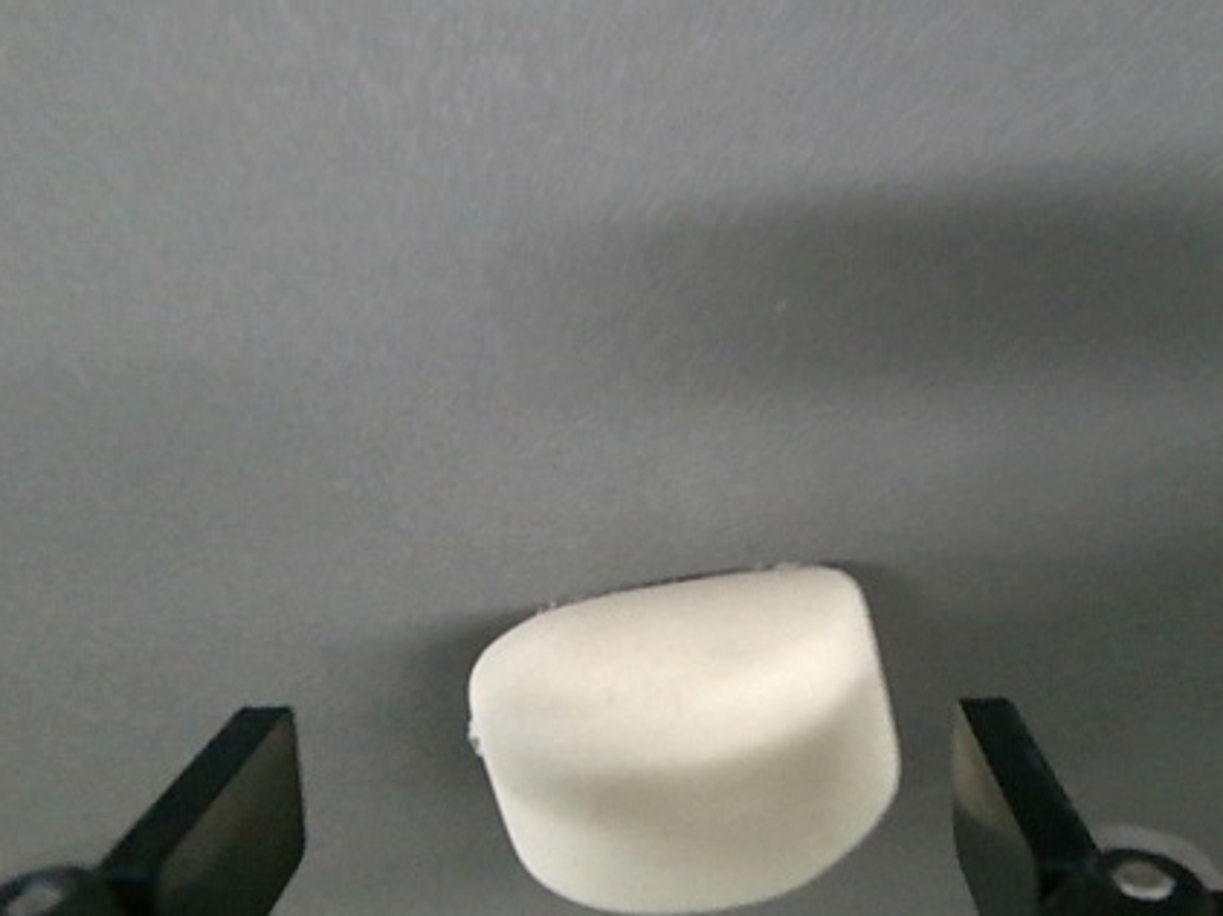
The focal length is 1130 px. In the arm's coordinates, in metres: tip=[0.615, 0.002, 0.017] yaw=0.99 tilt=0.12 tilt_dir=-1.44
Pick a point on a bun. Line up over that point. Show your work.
Bun: at (688, 737)
Going straight down, the gripper lands at: (631, 776)
Gap right in the picture ~ 0.009 m
Gap up in the picture ~ 0.008 m
Picture right, in the arm's axes = (cos(yaw), sin(yaw)) = (cos(0.99), sin(0.99)) = (0.549, 0.836)
Picture up, in the arm's axes = (-sin(yaw), cos(yaw)) = (-0.836, 0.549)
Move = gap right * picture right + gap up * picture up = 0.009 * (0.549, 0.836) + 0.008 * (-0.836, 0.549) = (-0.002, 0.012) m
Goal = tip + move = (0.615, 0.002) + (-0.002, 0.012) = (0.613, 0.014) m
Length of the move = sqrt((-0.002)**2 + 0.012**2) = 0.012 m
Lined up before moving (within 0.02 m)? 0.012 < 0.02, so yes
